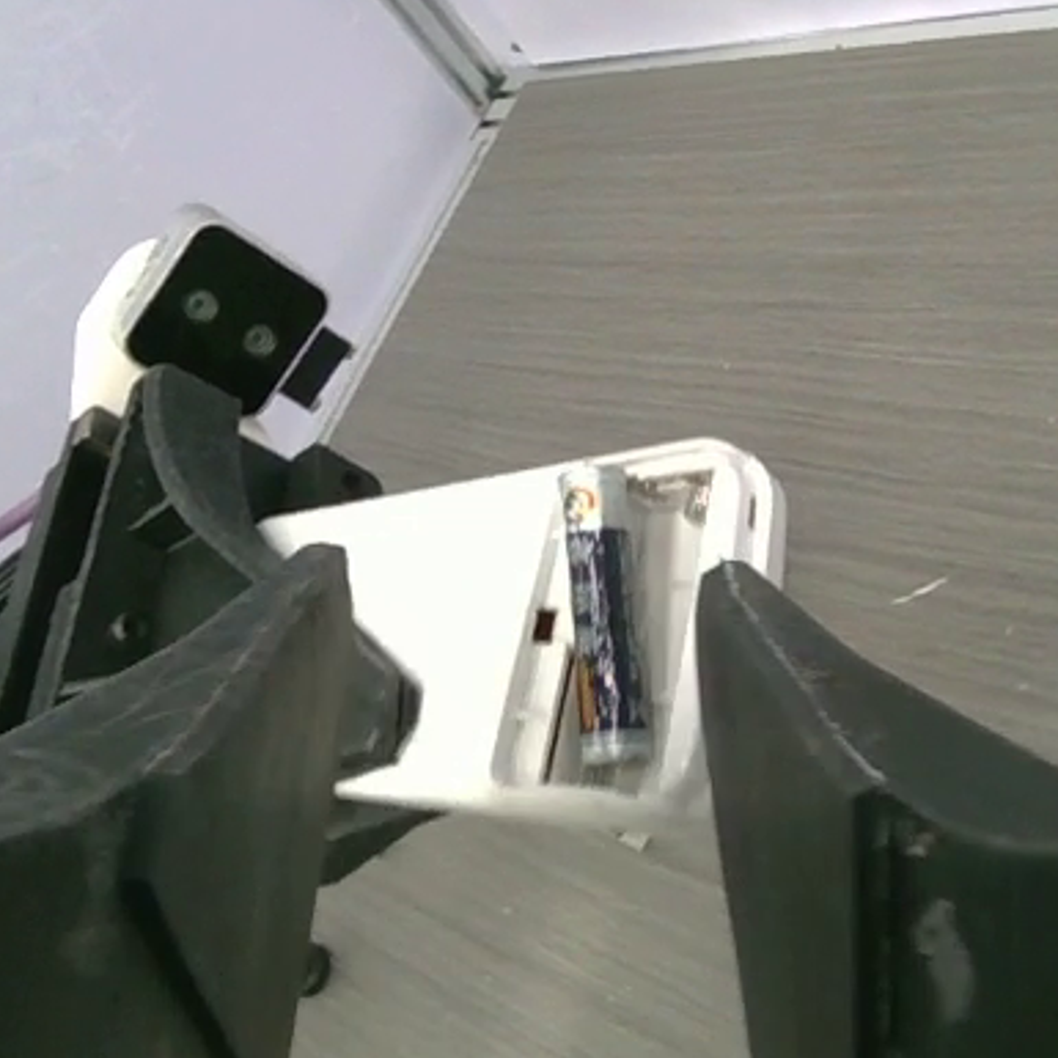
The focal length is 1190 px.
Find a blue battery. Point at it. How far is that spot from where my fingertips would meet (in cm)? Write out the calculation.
Where the fingertips would meet: at (521, 586), depth ≈ 14.9 cm
Blue battery: at (608, 652), depth ≈ 16.0 cm
Forward = object depth - fingertip depth = 16.0 - 14.9 = 1.1 cm
Right of the fingertips ≈ 1.2 cm
Down from the fingertips ≈ 1.0 cm
Total distance = sqrt(forward^2 + right^2 + down^2) = sqrt(1.1^2 + 1.2^2 + 1.0^2) = 1.9 cm
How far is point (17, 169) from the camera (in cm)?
71.2
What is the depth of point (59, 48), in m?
0.719
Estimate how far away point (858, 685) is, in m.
0.101
